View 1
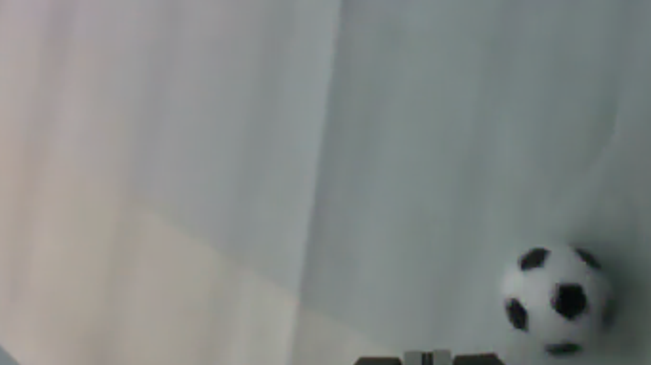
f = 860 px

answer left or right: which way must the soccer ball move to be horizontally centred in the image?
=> left
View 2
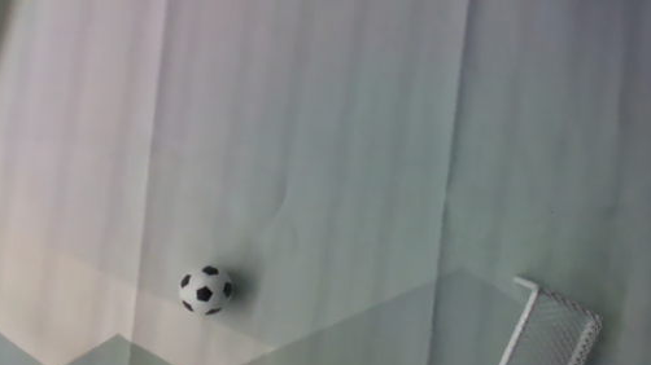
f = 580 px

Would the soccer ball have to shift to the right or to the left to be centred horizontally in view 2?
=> right
